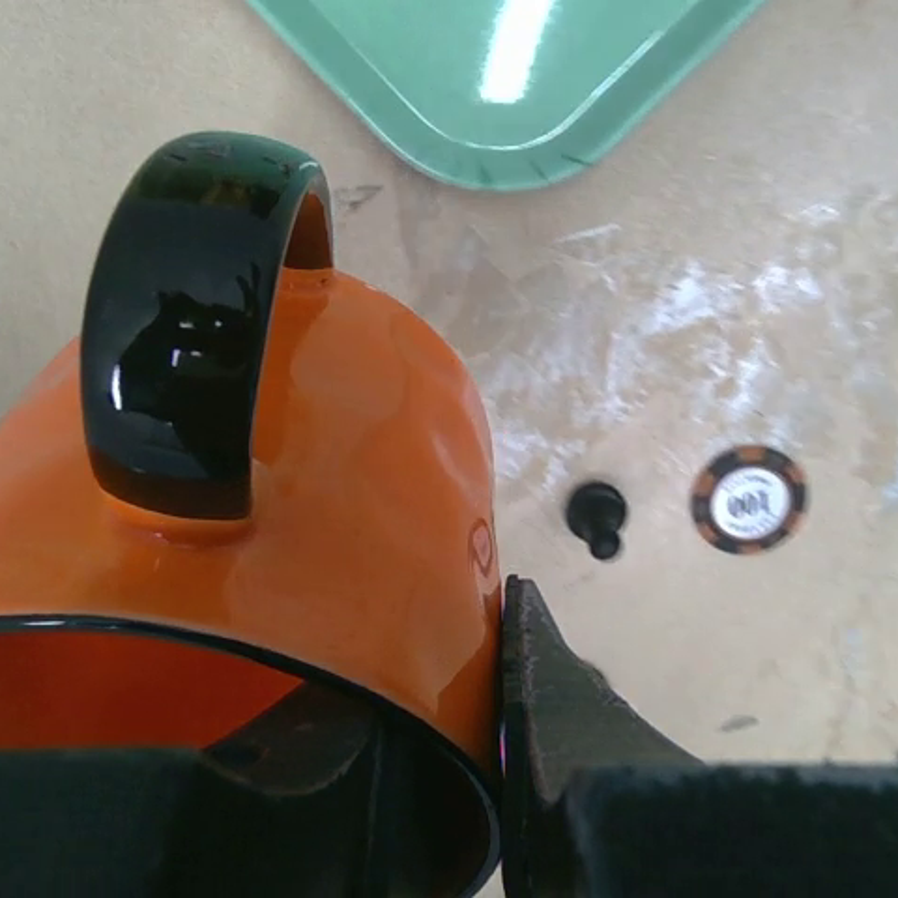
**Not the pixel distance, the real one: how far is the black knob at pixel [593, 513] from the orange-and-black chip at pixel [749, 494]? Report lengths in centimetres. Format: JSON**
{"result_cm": 5.4}

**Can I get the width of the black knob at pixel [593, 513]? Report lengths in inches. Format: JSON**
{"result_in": 0.8}

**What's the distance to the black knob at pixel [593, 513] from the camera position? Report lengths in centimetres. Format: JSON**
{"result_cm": 27.0}

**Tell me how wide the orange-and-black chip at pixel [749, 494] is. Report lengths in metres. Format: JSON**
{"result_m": 0.041}

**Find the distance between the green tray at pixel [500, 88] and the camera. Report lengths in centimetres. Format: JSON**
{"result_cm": 22.7}

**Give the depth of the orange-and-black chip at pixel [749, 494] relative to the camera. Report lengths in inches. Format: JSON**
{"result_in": 10.8}

